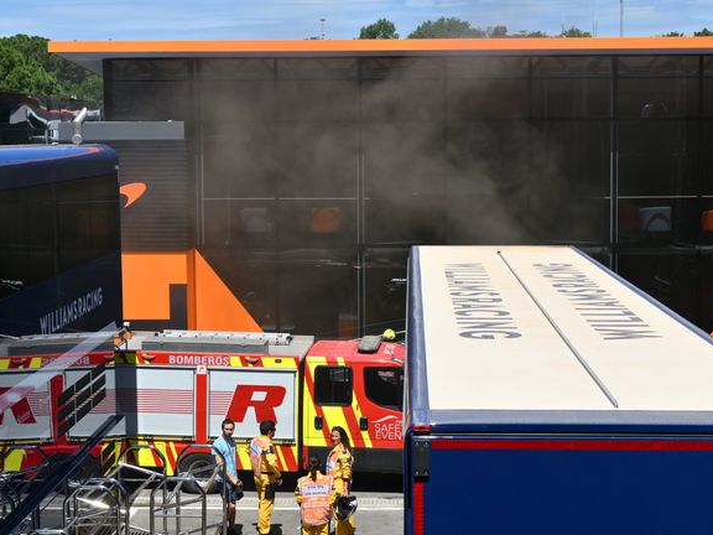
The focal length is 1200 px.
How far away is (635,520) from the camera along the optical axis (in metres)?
4.29

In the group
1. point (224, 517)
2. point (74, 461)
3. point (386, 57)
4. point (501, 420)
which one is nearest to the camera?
point (501, 420)

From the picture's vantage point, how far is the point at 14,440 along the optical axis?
25.3 feet

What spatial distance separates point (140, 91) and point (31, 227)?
41.0 feet

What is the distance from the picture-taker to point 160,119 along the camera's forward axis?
819 inches

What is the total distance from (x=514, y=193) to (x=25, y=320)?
45.5 ft

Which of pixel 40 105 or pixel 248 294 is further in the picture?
pixel 40 105

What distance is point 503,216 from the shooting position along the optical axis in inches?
830

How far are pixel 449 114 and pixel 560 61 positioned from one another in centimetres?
209

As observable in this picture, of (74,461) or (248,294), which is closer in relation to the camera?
(74,461)

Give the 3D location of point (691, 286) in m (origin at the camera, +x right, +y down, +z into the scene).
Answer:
(5.90, 0.34, 21.14)

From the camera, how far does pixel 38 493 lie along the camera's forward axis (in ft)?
26.9

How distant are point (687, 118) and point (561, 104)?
7.24 feet

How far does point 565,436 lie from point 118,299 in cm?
886

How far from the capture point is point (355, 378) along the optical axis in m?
14.8

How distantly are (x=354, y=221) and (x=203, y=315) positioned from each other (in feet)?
10.4

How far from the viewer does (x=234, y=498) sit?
1305 centimetres

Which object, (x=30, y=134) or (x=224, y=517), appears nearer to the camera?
(x=224, y=517)

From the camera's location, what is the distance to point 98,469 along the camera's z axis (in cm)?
1038

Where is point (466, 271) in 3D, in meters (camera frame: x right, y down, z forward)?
(0.95, 0.04, 10.35)

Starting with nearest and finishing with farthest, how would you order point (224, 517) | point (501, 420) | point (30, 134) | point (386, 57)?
point (501, 420) < point (224, 517) < point (386, 57) < point (30, 134)

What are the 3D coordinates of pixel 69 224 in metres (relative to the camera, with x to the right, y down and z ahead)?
(-2.39, -0.36, 10.00)

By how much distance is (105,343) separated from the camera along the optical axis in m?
12.0
